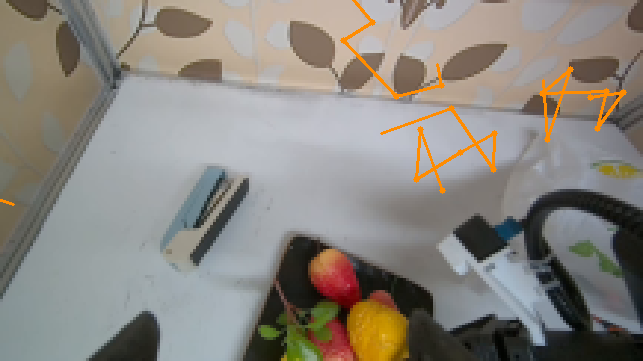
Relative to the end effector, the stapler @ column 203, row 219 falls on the left.
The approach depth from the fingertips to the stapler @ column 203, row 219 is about 0.24 meters.
